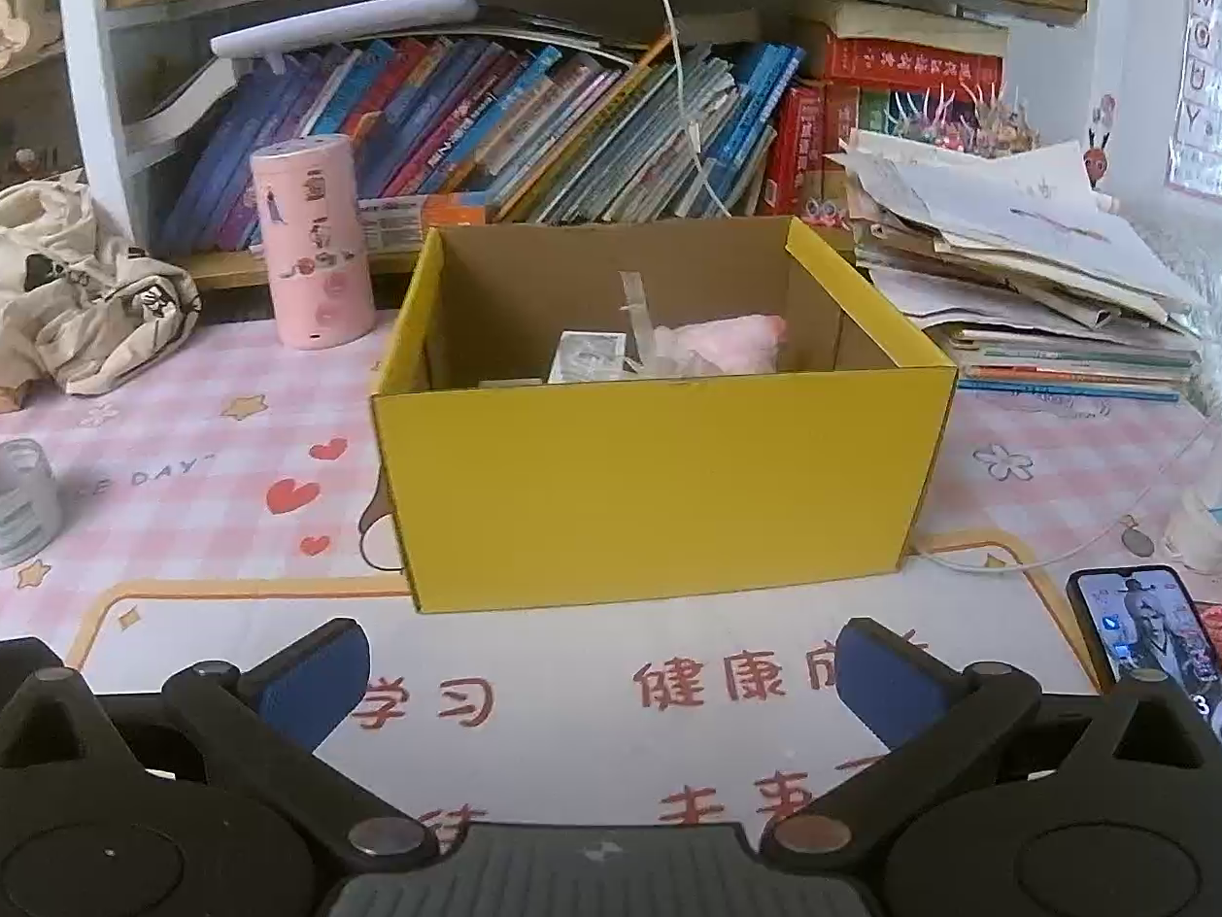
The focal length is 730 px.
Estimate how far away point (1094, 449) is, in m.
0.435
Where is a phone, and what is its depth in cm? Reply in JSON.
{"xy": [1156, 651], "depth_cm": 26.9}
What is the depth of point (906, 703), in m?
0.100
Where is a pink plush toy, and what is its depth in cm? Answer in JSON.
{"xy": [726, 342], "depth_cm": 38.9}
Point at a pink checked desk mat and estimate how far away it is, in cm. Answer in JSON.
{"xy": [166, 428], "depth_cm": 46.3}
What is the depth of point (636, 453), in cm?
28.5
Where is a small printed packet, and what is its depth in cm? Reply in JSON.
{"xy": [591, 356], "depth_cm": 41.7}
